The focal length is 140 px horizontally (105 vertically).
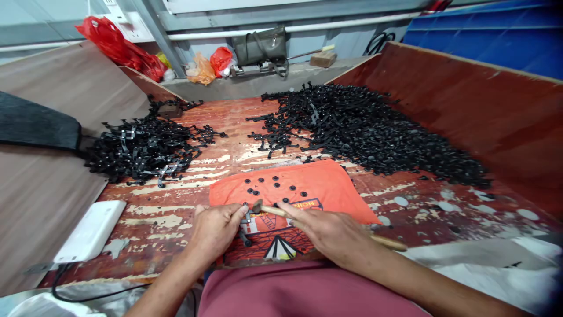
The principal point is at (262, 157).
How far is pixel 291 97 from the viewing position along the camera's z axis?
2.104 ft

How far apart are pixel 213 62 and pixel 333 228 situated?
0.790 metres

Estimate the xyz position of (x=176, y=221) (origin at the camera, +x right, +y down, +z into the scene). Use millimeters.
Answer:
(-204, 203, 326)

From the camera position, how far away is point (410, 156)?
0.389 metres

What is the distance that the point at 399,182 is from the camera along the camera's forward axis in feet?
1.171

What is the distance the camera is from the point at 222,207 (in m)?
0.255

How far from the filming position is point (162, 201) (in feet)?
1.189

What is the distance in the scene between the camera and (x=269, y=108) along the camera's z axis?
61.0 centimetres

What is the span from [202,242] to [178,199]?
0.201 meters

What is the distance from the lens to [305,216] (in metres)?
0.227

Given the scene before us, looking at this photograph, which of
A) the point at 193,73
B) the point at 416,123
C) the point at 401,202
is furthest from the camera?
the point at 193,73

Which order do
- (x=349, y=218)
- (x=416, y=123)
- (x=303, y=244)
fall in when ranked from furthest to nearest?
(x=416, y=123)
(x=303, y=244)
(x=349, y=218)

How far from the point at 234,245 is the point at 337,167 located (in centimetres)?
33.9

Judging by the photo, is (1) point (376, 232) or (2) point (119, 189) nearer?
(1) point (376, 232)

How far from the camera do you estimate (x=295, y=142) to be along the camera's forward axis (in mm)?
464

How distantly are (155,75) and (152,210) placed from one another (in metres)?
0.683

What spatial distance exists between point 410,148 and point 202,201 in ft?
2.009

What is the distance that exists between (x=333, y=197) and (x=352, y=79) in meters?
0.738

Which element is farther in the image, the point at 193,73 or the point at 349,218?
the point at 193,73

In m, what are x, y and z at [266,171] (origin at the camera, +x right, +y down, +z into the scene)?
(0.013, 0.050, 0.376)

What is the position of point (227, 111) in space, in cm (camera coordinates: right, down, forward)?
(-15.6, -28.3, 62.8)

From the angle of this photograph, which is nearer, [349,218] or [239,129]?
[349,218]

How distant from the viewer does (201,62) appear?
20.83 inches
